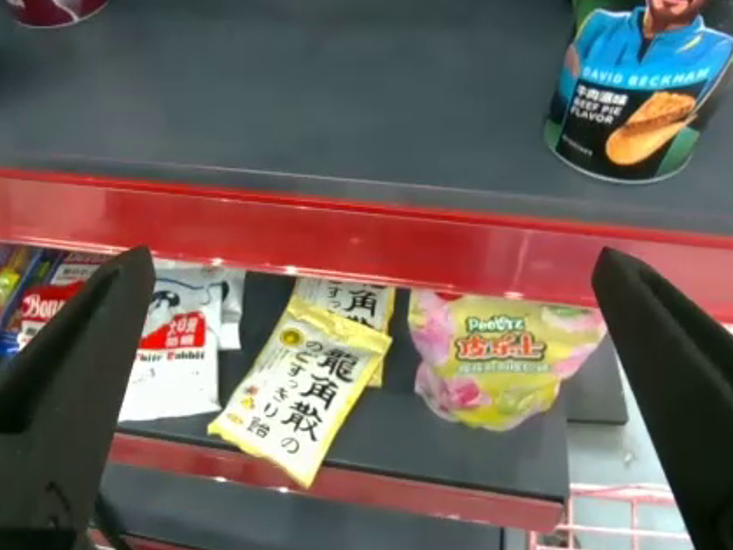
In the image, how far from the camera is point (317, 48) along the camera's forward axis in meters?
0.334

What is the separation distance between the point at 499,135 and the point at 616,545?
102.1 centimetres

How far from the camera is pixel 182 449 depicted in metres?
0.626

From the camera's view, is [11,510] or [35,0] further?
[35,0]

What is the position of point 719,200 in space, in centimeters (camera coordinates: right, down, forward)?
(15.2, -3.2, 25.7)

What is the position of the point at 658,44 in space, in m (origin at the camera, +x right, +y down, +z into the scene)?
(0.104, -0.082, 0.212)

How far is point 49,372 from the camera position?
0.276ft

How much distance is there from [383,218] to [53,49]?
0.243m

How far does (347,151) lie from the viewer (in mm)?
274

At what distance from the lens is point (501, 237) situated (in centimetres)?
25.6

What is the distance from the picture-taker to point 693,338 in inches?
3.92

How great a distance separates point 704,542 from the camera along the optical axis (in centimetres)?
8.9

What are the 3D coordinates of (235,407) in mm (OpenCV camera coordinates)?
(-150, 151, 638)

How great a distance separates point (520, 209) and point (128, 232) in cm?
18.5

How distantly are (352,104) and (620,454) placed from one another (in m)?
1.118

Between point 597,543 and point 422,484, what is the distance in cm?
61.0

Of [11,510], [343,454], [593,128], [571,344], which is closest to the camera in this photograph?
[11,510]

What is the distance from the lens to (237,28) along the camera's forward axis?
35.0cm

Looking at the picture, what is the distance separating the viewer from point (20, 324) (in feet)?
2.260

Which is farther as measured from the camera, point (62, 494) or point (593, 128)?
point (593, 128)

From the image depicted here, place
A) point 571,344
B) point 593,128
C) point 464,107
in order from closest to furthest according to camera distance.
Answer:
point 593,128
point 464,107
point 571,344

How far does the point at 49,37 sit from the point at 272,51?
5.73 inches

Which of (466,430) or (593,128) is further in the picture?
(466,430)
